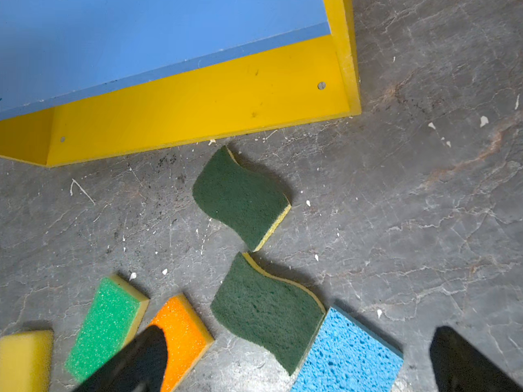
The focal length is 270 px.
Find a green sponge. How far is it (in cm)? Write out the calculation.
Pixel: (233, 193)
Opposite edges: (221, 221), (258, 173)
Size in pixels = √((258 - 221)² + (221 - 173)²) = 61 px
True size ≈ 6.7 cm
Distance from the camera = focal length × true size / size in pixels = 270 × 6.7 / 61 = 29.7 cm
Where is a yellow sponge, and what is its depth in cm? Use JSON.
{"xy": [21, 379], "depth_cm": 35.7}
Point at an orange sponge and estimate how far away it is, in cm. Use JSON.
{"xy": [190, 339], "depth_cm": 30.4}
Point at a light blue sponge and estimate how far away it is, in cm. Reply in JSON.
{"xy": [350, 368], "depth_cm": 25.5}
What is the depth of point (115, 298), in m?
0.343
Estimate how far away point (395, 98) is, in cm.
30.5
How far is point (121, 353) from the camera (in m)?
0.078
